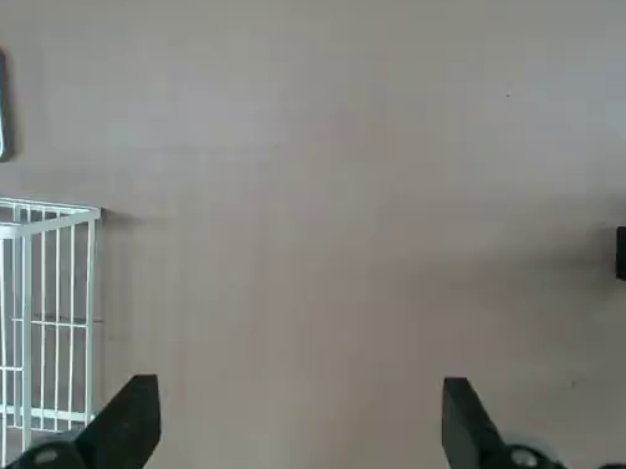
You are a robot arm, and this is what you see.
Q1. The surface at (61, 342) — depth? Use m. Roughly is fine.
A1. Approximately 0.68 m.

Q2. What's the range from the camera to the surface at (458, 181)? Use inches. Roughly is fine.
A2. Depth: 24 in.

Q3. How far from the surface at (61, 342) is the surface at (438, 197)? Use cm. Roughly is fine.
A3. Close to 55 cm.

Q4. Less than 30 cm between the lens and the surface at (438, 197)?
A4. No.

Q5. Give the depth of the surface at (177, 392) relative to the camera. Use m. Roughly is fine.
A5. Its depth is about 0.68 m.

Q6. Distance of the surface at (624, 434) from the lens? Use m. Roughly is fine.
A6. It's roughly 0.65 m from the lens.

